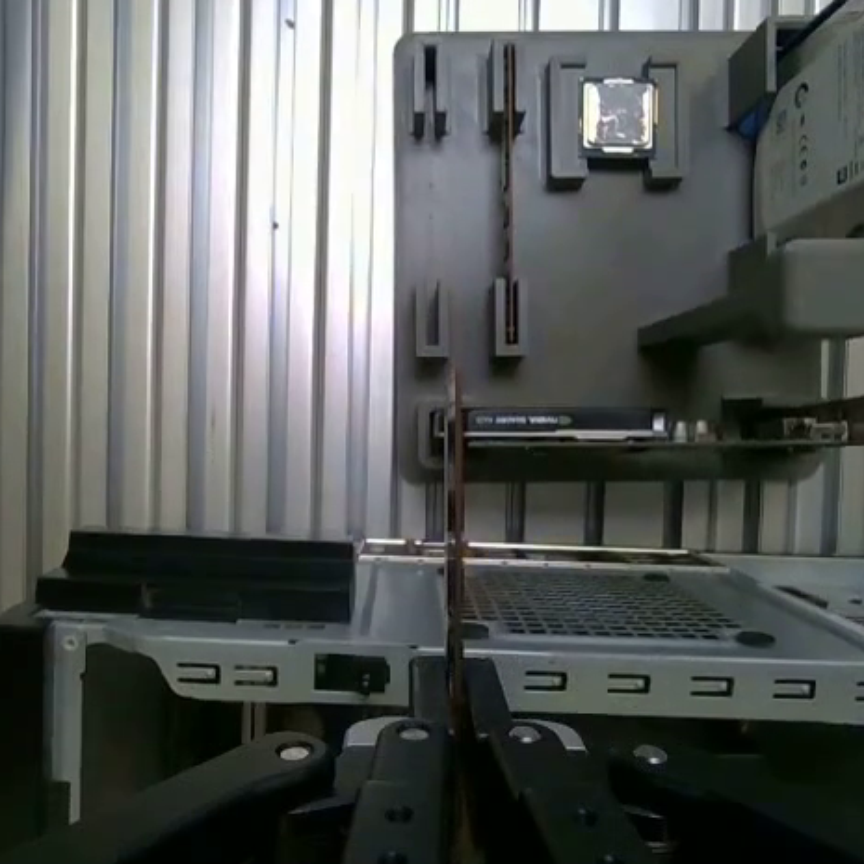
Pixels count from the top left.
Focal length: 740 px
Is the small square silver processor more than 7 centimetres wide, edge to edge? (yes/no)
No.
